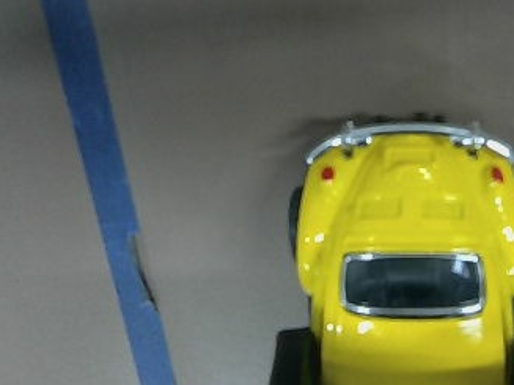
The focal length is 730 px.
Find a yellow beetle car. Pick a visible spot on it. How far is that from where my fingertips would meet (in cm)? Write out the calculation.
Where the fingertips would meet: pixel (409, 376), depth ≈ 16.0 cm
Yellow beetle car: pixel (406, 217), depth ≈ 13.9 cm
Ahead = object depth - fingertip depth = 13.9 - 16.0 = -2.1 cm
Right of the fingertips ≈ -0.2 cm
Down from the fingertips ≈ -3.8 cm
Distance = √(ahead² + right² + down²) = √((-2.1)² + (-0.2)² + (-3.8)²) = 4.3 cm
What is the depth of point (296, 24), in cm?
15.1
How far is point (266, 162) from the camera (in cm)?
16.5
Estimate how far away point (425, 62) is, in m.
0.15
